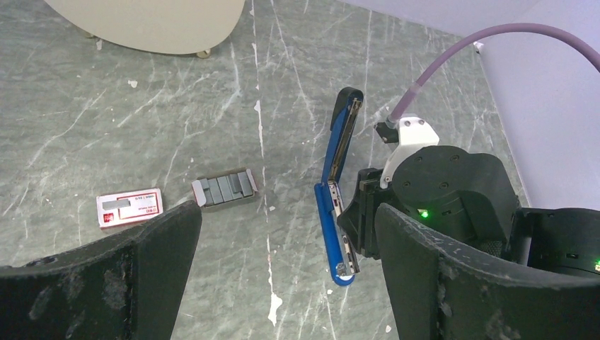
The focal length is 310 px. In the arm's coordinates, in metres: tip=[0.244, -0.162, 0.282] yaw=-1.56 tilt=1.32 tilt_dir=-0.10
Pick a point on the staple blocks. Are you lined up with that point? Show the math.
Staple blocks: at (225, 188)
Where the gripper would land, going straight down: (207, 265)
Gap right in the image ≈ 0.009 m
Gap up in the image ≈ 0.100 m
Image right, in the arm's axes = (cos(yaw), sin(yaw)) = (cos(-1.56), sin(-1.56)) = (0.011, -1.000)
Image up, in the arm's axes = (-sin(yaw), cos(yaw)) = (1.000, 0.011)
Move = gap right * image right + gap up * image up = 0.009 * (0.011, -1.000) + 0.100 * (1.000, 0.011) = (0.100, -0.008) m
New position = tip + move = (0.244, -0.162) + (0.100, -0.008) = (0.344, -0.170) m
Distance to move = sqrt(0.100^2 + (-0.008)^2) = 0.100 m
Lined up (within 0.02 m)? 0.100 >= 0.02, so no
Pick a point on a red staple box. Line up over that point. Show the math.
Red staple box: at (129, 207)
Where the gripper would land, going straight down: (207, 265)
Gap right in the image ≈ -0.098 m
Gap up in the image ≈ 0.057 m
Image right, in the arm's axes = (cos(yaw), sin(yaw)) = (cos(-1.56), sin(-1.56)) = (0.011, -1.000)
Image up, in the arm's axes = (-sin(yaw), cos(yaw)) = (1.000, 0.011)
Move = gap right * image right + gap up * image up = -0.098 * (0.011, -1.000) + 0.057 * (1.000, 0.011) = (0.056, 0.099) m
New position = tip + move = (0.244, -0.162) + (0.056, 0.099) = (0.300, -0.063) m
Distance to move = sqrt(0.056^2 + 0.099^2) = 0.114 m
Lined up before the move (within 0.02 m)? 0.114 >= 0.02, so no
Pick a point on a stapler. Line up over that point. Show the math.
Stapler: at (338, 177)
Where the gripper would land, going straight down: (207, 265)
Gap right in the image ≈ 0.169 m
Gap up in the image ≈ 0.132 m
Image right, in the arm's axes = (cos(yaw), sin(yaw)) = (cos(-1.56), sin(-1.56)) = (0.011, -1.000)
Image up, in the arm's axes = (-sin(yaw), cos(yaw)) = (1.000, 0.011)
Move = gap right * image right + gap up * image up = 0.169 * (0.011, -1.000) + 0.132 * (1.000, 0.011) = (0.134, -0.168) m
New position = tip + move = (0.244, -0.162) + (0.134, -0.168) = (0.378, -0.330) m
Distance to move = sqrt(0.134^2 + (-0.168)^2) = 0.215 m
Lined up before the move (within 0.02 m)? 0.215 >= 0.02, so no
